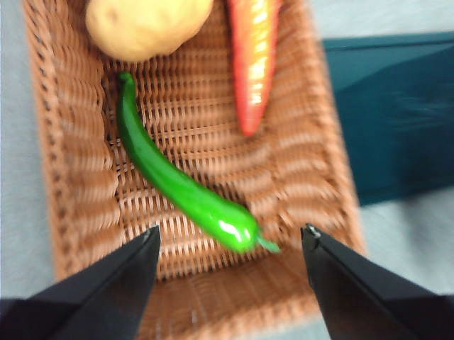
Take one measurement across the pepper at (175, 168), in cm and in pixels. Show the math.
True size ≈ 14.4 cm
Edge pixels: (118, 103), (246, 251)
Size in the image = √((246 − 118)² + (251 − 103)²) = 196 px
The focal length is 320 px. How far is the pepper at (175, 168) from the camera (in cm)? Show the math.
Depth = focal length × true size ÷ size in the image = 320 × 14.4 ÷ 196 = 23.5 cm
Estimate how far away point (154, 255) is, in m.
0.120
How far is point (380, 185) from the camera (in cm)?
31.0
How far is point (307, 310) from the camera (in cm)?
21.3
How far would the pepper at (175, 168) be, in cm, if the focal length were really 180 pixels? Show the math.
Depth = focal length × true size ÷ size in the image = 180 × 14.4 ÷ 196 = 13.2 cm
